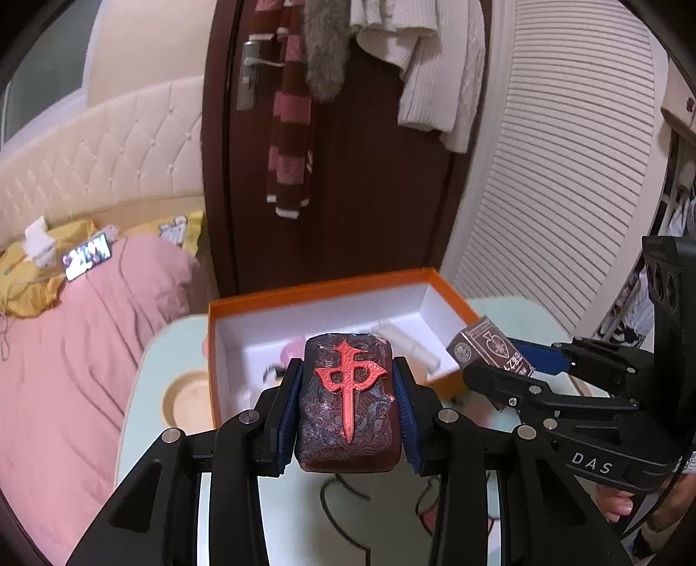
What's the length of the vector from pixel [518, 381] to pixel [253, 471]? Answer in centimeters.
About 12.7 centimeters, straight-line.
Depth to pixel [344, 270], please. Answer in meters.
It's about 0.903 meters away.
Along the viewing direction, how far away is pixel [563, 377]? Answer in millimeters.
259 millimeters from the camera.
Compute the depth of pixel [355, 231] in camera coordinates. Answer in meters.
0.820 meters from the camera.
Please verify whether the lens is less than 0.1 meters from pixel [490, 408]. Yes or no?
No
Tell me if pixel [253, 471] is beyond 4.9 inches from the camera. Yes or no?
No
